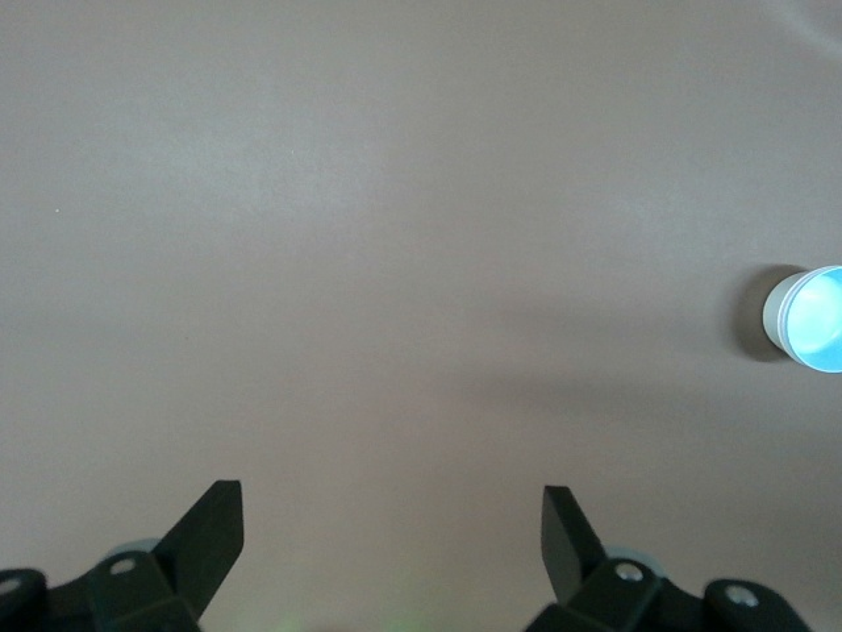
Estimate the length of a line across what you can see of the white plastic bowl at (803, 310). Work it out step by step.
Actual size: about 10.4 cm
Edge pixels: (802, 273), (802, 364)
Size in pixels = 364 - 273 = 91 px
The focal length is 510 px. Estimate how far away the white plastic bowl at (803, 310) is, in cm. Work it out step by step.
Distance from the camera = focal length * actual size / size in pixels = 510 * 10.4 / 91 = 58.3 cm
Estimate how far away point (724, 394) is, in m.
0.633
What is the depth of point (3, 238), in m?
0.595
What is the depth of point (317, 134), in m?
0.580
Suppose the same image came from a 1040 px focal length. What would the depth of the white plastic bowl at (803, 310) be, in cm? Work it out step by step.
Distance from the camera = focal length * actual size / size in pixels = 1040 * 10.4 / 91 = 118.9 cm
